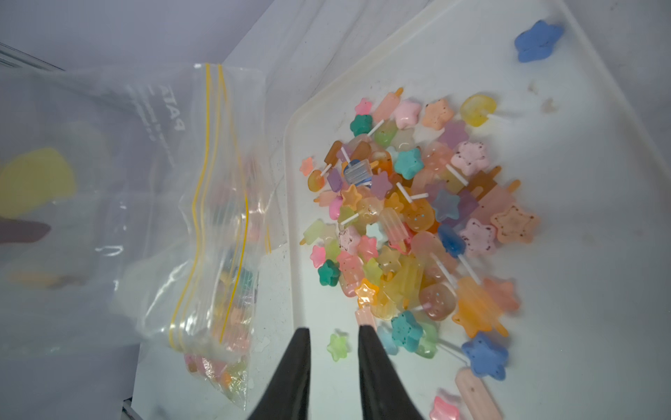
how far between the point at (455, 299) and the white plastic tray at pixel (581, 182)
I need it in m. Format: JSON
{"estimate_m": 0.10}
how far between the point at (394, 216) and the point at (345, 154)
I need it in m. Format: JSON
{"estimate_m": 0.08}
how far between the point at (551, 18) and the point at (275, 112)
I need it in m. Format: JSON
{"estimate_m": 0.32}
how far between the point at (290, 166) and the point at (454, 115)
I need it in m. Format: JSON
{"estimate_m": 0.20}
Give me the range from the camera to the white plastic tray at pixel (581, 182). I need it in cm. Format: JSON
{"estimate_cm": 14}
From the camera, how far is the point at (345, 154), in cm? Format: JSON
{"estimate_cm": 24}
